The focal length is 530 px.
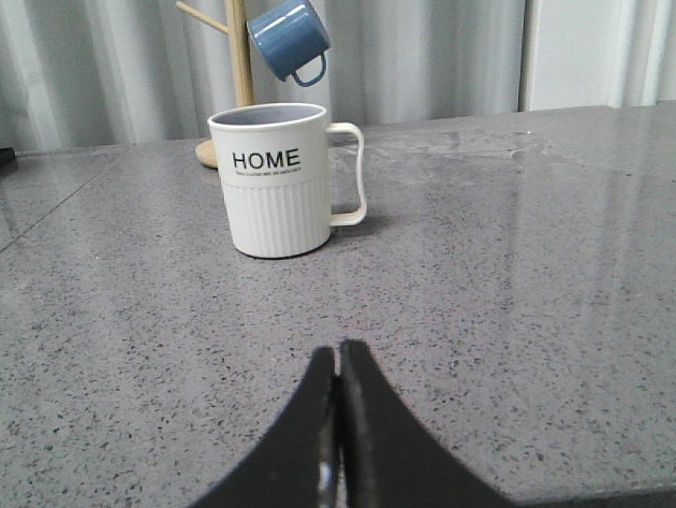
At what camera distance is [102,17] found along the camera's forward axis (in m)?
0.690

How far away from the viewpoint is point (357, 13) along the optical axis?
74.1 centimetres

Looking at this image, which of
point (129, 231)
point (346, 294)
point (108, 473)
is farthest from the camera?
point (129, 231)

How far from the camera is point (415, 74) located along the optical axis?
765mm

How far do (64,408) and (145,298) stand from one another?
100 mm

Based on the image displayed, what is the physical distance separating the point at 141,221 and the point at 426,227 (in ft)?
0.810

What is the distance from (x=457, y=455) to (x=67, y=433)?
16.7cm

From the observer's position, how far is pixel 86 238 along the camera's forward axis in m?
0.434

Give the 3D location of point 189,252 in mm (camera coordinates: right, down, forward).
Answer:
(-112, -1, 399)

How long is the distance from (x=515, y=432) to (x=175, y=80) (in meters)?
0.687

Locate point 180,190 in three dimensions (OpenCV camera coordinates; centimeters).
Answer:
(-16.1, -6.5, 53.9)

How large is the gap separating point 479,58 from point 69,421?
711 millimetres

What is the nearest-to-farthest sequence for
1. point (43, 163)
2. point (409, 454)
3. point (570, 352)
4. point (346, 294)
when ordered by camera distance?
point (409, 454) → point (570, 352) → point (346, 294) → point (43, 163)

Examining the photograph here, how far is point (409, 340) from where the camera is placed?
0.281m

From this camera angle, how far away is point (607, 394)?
0.777 ft

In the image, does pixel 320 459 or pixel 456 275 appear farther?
pixel 456 275

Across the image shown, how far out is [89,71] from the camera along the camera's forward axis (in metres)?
0.729

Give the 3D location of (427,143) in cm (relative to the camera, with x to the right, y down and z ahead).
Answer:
(11.0, -13.6, 64.9)

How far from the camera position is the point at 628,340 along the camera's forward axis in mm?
271

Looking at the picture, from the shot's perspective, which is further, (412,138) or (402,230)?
(412,138)

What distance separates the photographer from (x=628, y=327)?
0.924 feet

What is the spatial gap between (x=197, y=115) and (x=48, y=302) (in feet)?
1.600

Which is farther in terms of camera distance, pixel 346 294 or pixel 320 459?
pixel 346 294
